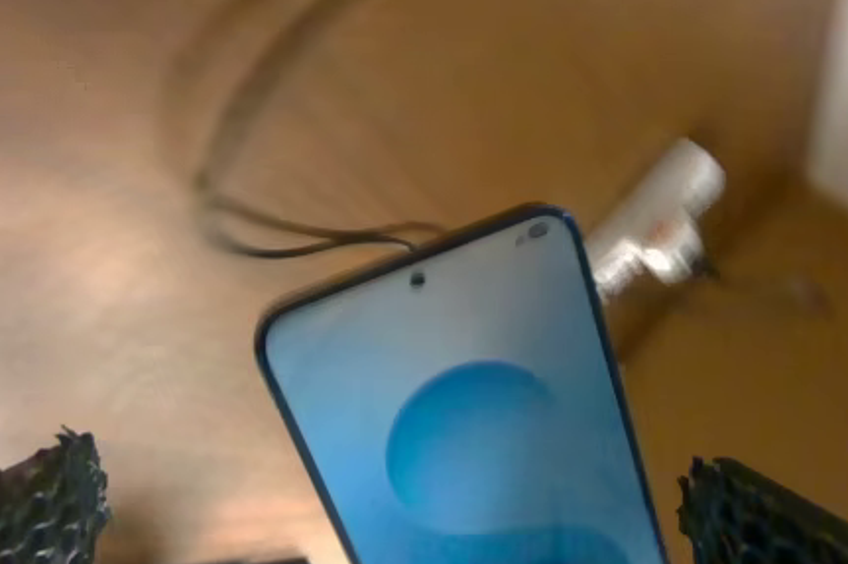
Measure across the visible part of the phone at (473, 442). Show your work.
Actual size ≈ 7.7 cm
Opposite edges: (316, 486), (625, 401)
Size in the image = sqrt((625 - 316)^2 + (486 - 401)^2) = 320 px
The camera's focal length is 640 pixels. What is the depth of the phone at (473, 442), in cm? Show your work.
Depth = focal length * actual size / size in the image = 640 * 7.7 / 320 = 15.4 cm
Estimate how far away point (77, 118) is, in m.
0.22
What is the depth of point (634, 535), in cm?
16.6
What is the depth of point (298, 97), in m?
0.27
